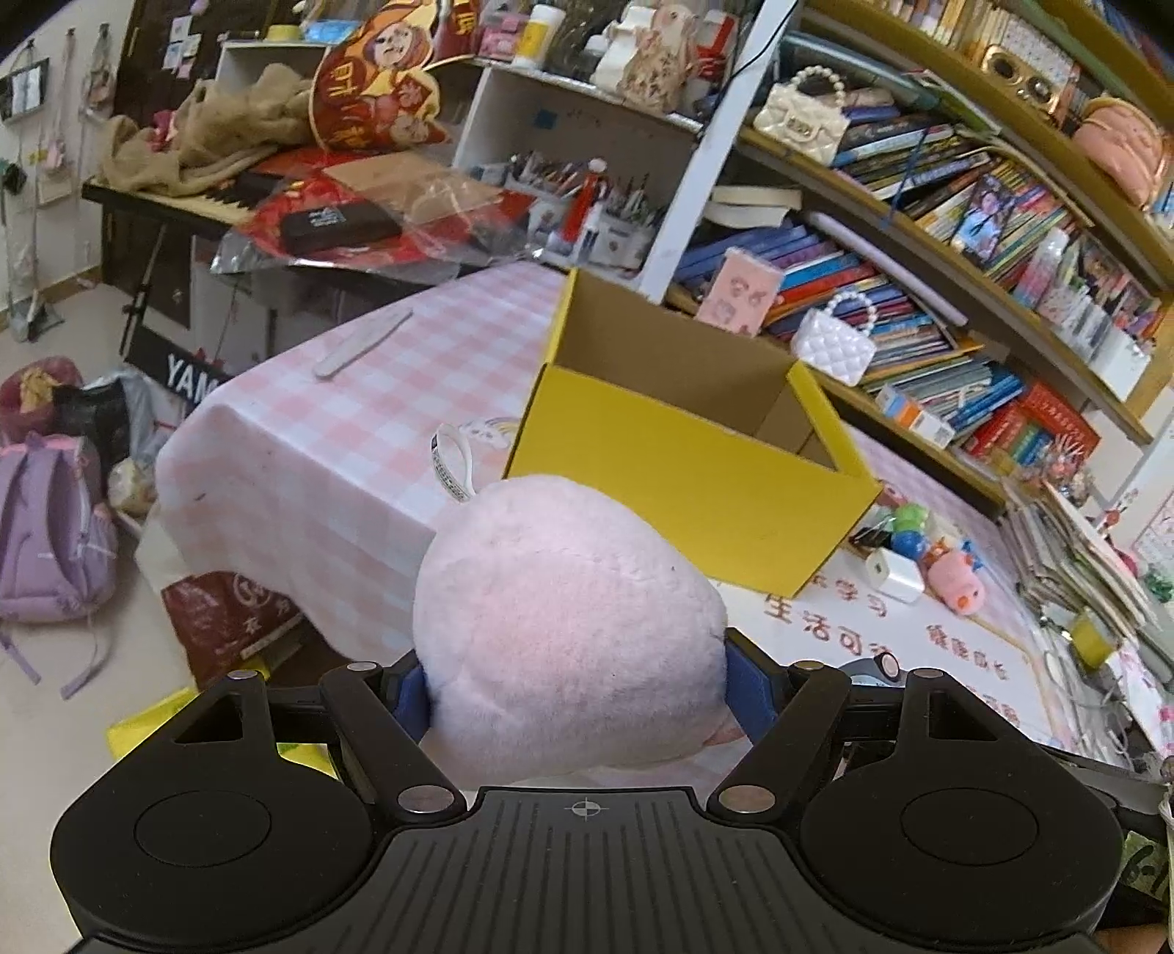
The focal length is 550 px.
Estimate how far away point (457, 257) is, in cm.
62.0
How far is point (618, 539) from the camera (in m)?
0.13
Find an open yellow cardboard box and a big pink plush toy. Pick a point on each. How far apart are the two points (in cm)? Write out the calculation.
Open yellow cardboard box: pixel (690, 470), depth: about 34.0 cm
Big pink plush toy: pixel (566, 624), depth: about 11.5 cm
Offset across the image: about 8.4 cm
Depth offset = 34.0 - 11.5 = 22.5 cm
Straight-line distance = sqrt(offset across the image^2 + depth offset^2) = sqrt(8.4^2 + 22.5^2) = 24.0 cm
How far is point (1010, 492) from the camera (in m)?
0.80
